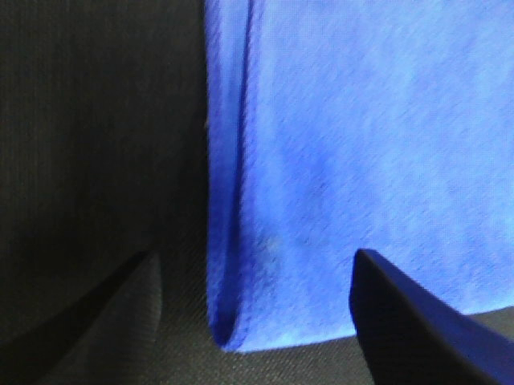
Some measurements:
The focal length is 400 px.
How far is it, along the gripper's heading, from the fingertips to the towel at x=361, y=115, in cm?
around 5.7 cm
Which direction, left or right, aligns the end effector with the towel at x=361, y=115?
right
